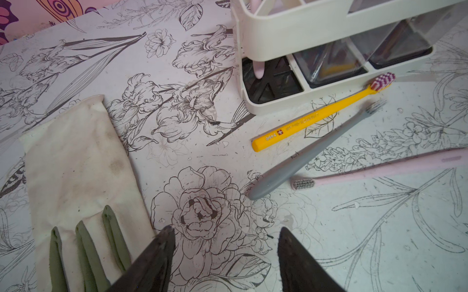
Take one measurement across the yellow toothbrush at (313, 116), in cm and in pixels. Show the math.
Physical span ≈ 18.0 cm
Edge pixels: (253, 148), (394, 75)
Apparent span = √((394 - 253)² + (148 - 75)²) = 159 px
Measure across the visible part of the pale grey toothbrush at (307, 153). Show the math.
Physical span ≈ 17.5 cm
Edge pixels: (249, 197), (375, 102)
Apparent span = √((375 - 249)² + (197 - 102)²) = 158 px
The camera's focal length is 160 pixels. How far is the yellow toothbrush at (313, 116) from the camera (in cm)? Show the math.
Depth = focal length × physical span / apparent span = 160 × 18.0 / 159 = 18.1 cm
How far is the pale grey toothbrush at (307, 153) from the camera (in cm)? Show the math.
Depth = focal length × physical span / apparent span = 160 × 17.5 / 158 = 17.7 cm
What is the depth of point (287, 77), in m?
0.209
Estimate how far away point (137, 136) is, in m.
0.225
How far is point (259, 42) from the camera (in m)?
0.126
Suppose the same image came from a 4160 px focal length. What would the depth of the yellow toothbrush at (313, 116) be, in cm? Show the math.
Depth = focal length × physical span / apparent span = 4160 × 18.0 / 159 = 470.9 cm
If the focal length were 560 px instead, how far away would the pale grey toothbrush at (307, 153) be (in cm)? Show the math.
Depth = focal length × physical span / apparent span = 560 × 17.5 / 158 = 62.0 cm
